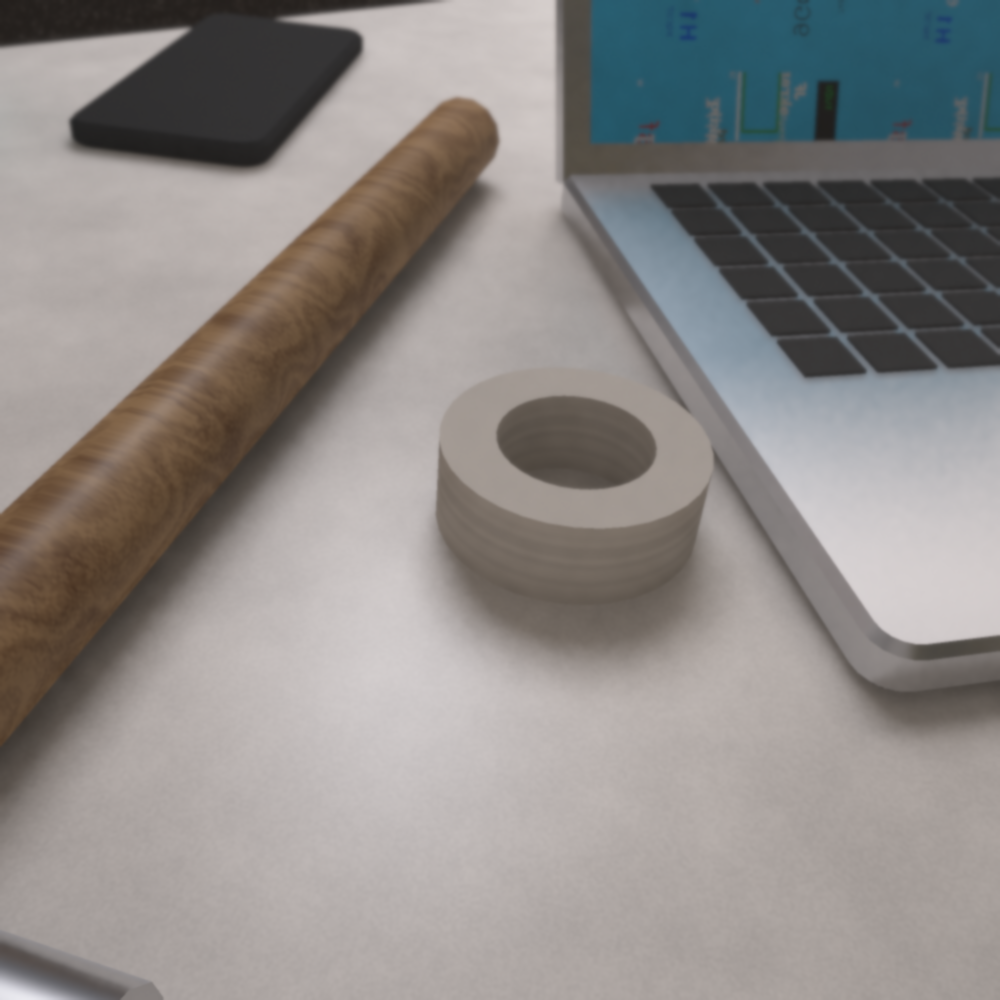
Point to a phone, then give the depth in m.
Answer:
[220,91], 0.389 m

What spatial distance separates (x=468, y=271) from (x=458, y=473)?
123 millimetres

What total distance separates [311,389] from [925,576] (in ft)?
0.464

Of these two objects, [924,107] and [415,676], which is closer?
[415,676]

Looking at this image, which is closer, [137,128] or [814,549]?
[814,549]

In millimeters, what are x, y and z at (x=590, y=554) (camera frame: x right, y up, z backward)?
(17, -10, -199)

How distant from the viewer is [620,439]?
0.231 metres

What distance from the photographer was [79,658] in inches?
7.38

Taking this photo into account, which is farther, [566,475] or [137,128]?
[137,128]

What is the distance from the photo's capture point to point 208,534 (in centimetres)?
21.5

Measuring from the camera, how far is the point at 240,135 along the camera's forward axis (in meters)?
0.358

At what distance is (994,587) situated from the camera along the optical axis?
20.1 centimetres

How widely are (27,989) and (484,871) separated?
0.215ft

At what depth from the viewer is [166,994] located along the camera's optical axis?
0.143 meters

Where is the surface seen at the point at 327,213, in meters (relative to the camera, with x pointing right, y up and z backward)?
(-0.044, 0.073, -0.279)

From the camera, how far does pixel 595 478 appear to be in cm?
23.9

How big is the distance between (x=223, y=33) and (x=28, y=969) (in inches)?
16.02

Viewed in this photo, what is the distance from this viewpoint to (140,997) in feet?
0.404
